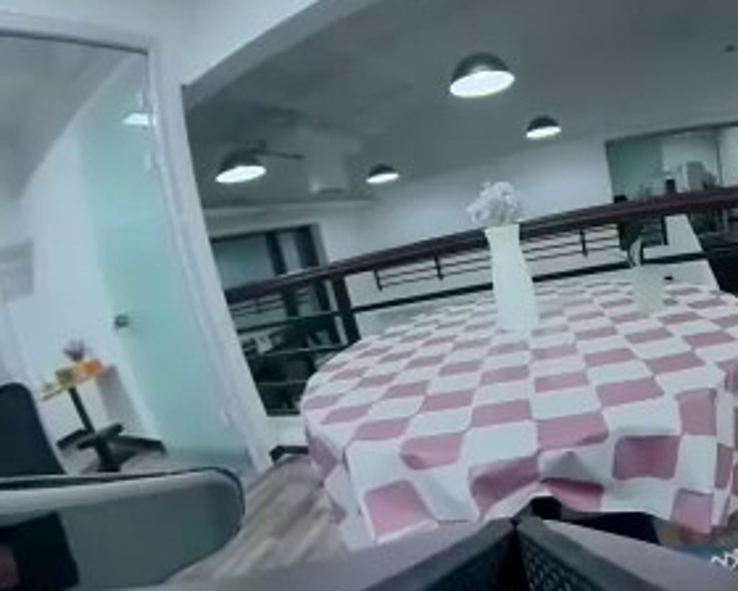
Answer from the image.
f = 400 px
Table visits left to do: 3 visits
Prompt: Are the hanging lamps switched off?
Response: No, the hanging lamps are lit.

Prompt: Guess how far the table at (562,389) is from the lens. (Unit: cm) Just the number.
Response: 49.9

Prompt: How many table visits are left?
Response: There are 3 visits left.

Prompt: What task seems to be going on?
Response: No clear task is visible yet; the camera is just facing a table with a vase on it.

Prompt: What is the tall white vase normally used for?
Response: holding flowers

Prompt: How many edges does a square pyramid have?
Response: A square pyramid has eight edges.

